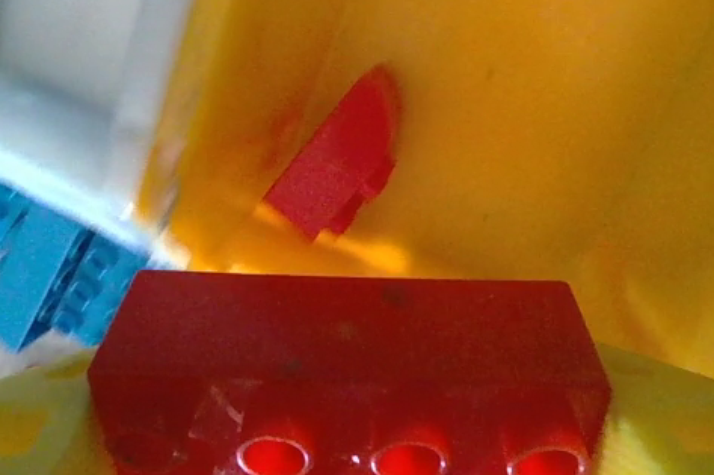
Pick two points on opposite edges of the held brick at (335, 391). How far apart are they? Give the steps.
Actual size: about 6.2 cm
Endpoints: (91, 391), (610, 391)
Apparent size = 610 - 91 = 519 px
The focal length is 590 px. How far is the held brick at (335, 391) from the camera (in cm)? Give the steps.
Distance = focal length * actual size / apparent size = 590 * 6.2 / 519 = 7.0 cm
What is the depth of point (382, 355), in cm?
7.4
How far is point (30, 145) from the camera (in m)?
0.182
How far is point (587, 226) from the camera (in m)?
0.181
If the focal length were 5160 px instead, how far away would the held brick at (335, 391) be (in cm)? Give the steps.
Distance = focal length * actual size / apparent size = 5160 * 6.2 / 519 = 61.6 cm
